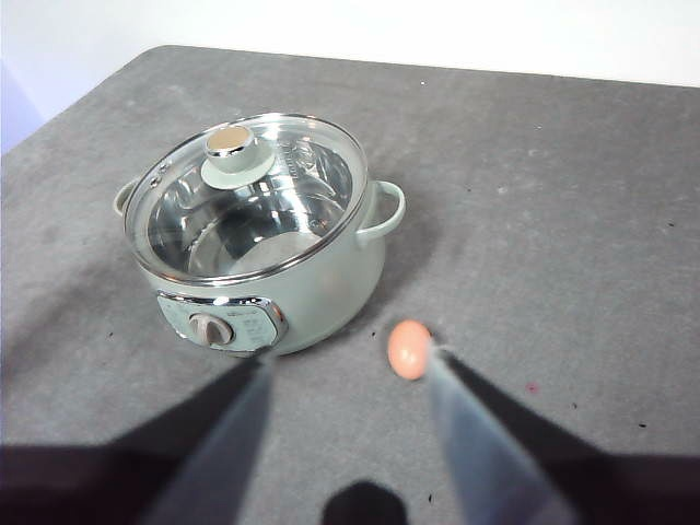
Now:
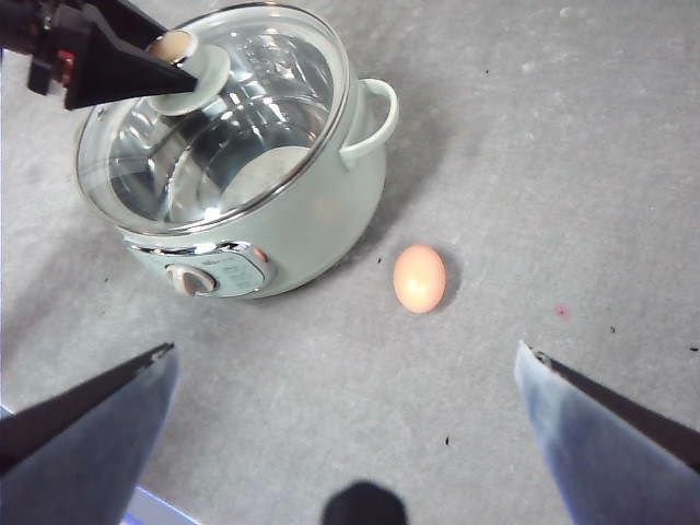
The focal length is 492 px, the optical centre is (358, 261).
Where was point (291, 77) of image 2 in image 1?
[314, 176]
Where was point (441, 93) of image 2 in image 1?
[431, 203]
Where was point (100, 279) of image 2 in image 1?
[104, 333]
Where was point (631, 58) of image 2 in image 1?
[584, 192]
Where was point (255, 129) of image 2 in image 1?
[274, 214]
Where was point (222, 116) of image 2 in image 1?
[249, 199]
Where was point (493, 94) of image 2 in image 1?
[474, 208]
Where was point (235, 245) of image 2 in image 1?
[258, 300]
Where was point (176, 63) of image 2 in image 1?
[234, 150]
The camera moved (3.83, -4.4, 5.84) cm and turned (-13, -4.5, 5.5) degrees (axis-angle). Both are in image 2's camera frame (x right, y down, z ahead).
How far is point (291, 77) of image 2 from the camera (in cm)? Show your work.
Match in image 1: (314, 176)
Lens distortion: small
Corrected for the turn = (314, 176) rotated by (13, 4.5, -5.5) degrees = (337, 58)
Parallax in x = 337 − 291 = 46 px
Pixels from centre = 337 − 358 = -21 px
Depth = (focal length × move right − pixels from centre × move ahead) ÷ parallax = (492 × 3.83 − (-21) × 5.84) ÷ 46 = (1884.36 − (-122.64)) ÷ 46 = 2007 ÷ 46 = 43.6 cm
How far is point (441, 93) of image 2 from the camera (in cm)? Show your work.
Match in image 1: (431, 203)
Lens distortion: small
Corrected for the turn = (431, 203) rotated by (13, 4.5, -5.5) degrees = (465, 74)
Parallax in x = 465 − 441 = 24 px
Pixels from centre = 465 − 358 = 107 px
Depth = (focal length × move right − pixels from centre × move ahead) ÷ parallax = (492 × 3.83 − 107 × 5.84) ÷ 24 = (1884.36 − 624.88) ÷ 24 = 1259.48 ÷ 24 = 52.5 cm
